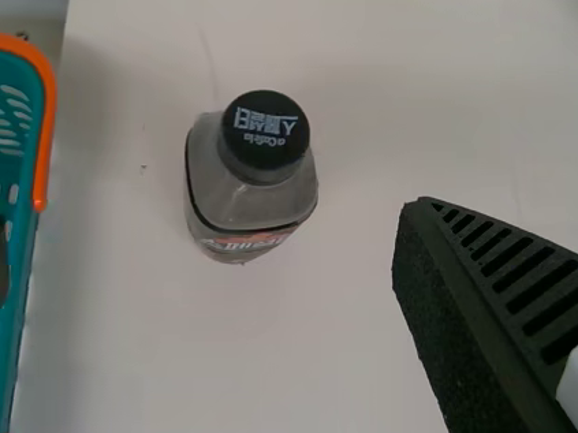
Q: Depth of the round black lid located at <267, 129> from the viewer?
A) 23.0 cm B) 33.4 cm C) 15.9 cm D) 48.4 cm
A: A
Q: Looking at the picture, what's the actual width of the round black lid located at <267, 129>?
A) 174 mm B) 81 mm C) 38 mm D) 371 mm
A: C
